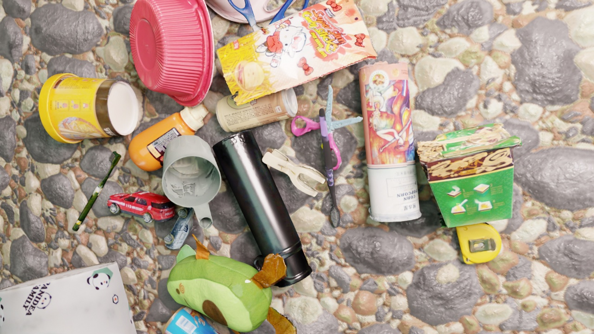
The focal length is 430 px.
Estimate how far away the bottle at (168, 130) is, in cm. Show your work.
Opposite edges: (203, 104), (139, 168)
True span across the view ~ 15.1 cm
Span in the image = sqrt((203 - 139)**2 + (168 - 104)**2) = 91 px
Depth = focal length * true span / span in the image = 430 * 15.1 / 91 = 71.4 cm
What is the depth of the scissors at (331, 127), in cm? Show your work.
Opposite edges: (294, 117), (340, 166)
True span across the view ~ 10.0 cm
Span in the image = sqrt((340 - 294)**2 + (166 - 117)**2) = 67 px
Depth = focal length * true span / span in the image = 430 * 10.0 / 67 = 64.2 cm
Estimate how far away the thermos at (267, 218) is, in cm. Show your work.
Opposite edges: (231, 135), (289, 285)
True span across the view ~ 25.3 cm
Span in the image = sqrt((289 - 231)**2 + (285 - 135)**2) = 161 px
Depth = focal length * true span / span in the image = 430 * 25.3 / 161 = 67.6 cm
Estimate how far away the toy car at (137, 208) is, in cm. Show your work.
Opposite edges: (109, 196), (176, 213)
True span across the view ~ 12.1 cm
Span in the image = sqrt((176 - 109)**2 + (213 - 196)**2) = 69 px
Depth = focal length * true span / span in the image = 430 * 12.1 / 69 = 75.4 cm
